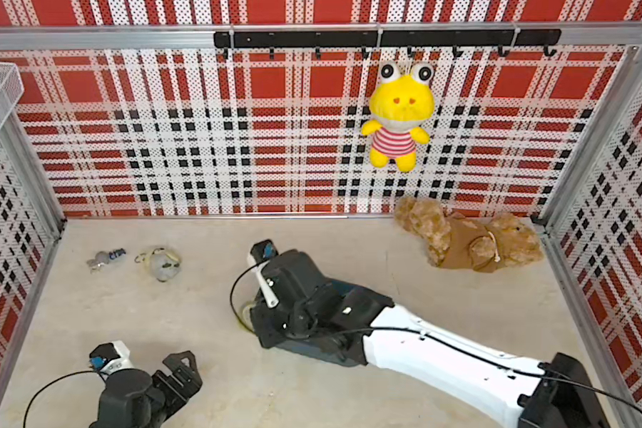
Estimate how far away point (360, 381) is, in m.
0.985
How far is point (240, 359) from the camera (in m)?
0.985
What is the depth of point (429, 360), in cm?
54.1
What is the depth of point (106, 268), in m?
1.146
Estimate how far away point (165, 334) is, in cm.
104.8
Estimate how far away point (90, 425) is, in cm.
64.6
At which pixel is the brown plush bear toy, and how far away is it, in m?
(449, 242), 1.079 m
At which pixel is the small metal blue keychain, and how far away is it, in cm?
(102, 259), 114.5 cm
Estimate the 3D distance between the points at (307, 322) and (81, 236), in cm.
77.8
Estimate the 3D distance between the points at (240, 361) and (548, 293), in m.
0.669
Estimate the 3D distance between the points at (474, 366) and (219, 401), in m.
0.545
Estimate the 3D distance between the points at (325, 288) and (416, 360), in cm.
15.2
